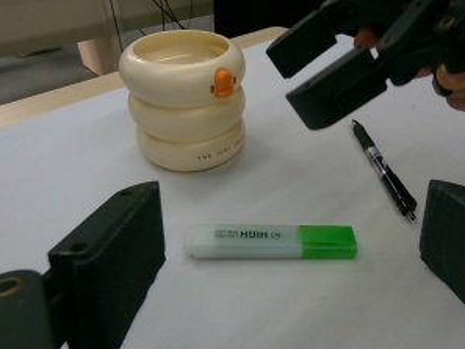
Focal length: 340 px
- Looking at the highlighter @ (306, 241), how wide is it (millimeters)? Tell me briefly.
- Measured across, the highlighter @ (306, 241) comes to 22 mm.
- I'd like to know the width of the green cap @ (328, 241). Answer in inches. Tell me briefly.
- The span of the green cap @ (328, 241) from edge to edge is 0.9 in.
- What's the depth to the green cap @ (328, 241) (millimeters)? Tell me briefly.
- The green cap @ (328, 241) is at a depth of 237 mm.
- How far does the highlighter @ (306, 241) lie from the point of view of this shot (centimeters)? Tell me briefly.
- From the lens, the highlighter @ (306, 241) is about 23.5 cm away.
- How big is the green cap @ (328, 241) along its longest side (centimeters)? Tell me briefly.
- The maximum extent of the green cap @ (328, 241) is roughly 3.9 cm.
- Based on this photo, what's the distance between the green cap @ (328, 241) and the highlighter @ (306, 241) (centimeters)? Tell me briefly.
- The distance separating the green cap @ (328, 241) and the highlighter @ (306, 241) is roughly 1.6 cm.
